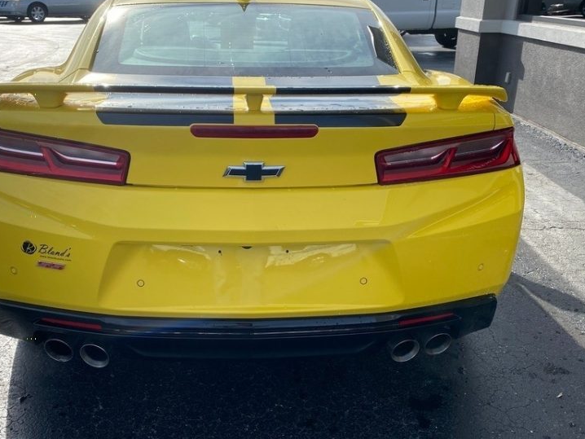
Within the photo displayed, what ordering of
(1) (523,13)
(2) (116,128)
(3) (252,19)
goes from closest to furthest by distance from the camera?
(2) (116,128), (3) (252,19), (1) (523,13)

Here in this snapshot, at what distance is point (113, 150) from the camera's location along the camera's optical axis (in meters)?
2.06

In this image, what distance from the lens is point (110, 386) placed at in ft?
8.94

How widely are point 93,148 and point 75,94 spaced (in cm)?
34

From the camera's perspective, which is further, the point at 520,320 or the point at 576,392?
the point at 520,320

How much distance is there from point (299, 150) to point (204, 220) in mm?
388

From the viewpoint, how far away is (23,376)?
108 inches

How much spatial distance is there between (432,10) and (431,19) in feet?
0.63

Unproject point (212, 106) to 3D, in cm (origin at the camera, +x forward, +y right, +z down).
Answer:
(211, -27, -38)

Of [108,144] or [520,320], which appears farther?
[520,320]

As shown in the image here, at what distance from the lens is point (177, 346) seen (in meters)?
2.14

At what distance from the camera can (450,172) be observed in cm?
226

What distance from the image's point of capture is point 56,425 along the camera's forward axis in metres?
2.46

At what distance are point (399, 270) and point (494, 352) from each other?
120 cm

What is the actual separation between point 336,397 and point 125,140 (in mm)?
1434

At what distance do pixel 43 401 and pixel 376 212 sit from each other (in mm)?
1604

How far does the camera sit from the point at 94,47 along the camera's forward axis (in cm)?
293

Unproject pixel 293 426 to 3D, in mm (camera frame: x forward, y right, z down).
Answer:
(2538, 4, 831)

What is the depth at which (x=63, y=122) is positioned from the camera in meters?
2.07

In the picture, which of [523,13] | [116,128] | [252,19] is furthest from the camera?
[523,13]

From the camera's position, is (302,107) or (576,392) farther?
(576,392)

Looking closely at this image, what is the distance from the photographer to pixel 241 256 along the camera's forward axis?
2.10 m

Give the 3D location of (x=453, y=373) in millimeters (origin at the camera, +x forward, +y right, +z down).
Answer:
(2931, 732, 703)
